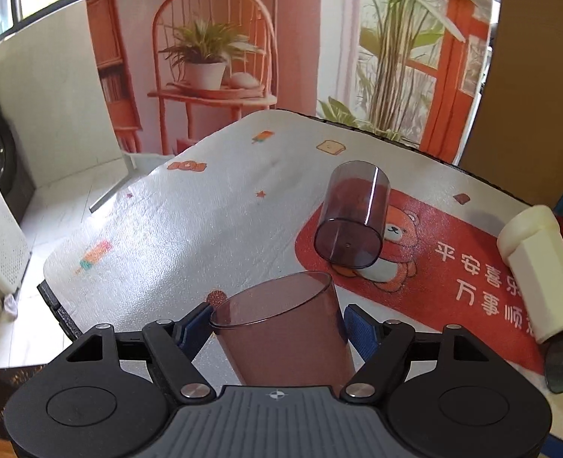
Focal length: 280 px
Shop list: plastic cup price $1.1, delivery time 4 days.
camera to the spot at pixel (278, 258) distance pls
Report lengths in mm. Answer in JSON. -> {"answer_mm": 272}
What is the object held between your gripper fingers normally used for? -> It looks like a cup, which is normally used for holding drinks.
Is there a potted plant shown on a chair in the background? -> Yes, a potted plant is shown on a reddish chair in the background.
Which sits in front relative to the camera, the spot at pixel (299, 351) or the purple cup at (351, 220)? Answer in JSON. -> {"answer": "spot at pixel (299, 351)"}
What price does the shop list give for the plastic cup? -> The plastic cup is listed at $1.1.
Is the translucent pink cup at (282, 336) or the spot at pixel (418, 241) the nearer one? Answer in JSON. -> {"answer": "translucent pink cup at (282, 336)"}
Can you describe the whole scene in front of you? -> Your black gripper is holding a pinkish see-through cup over a light surface with a red printed area and cartoon designs. A darker purplish cup sits further back on the surface, and a cream-colored object is at the right edge. Behind the surface there are images of a potted plant on a chair and tall green stems.
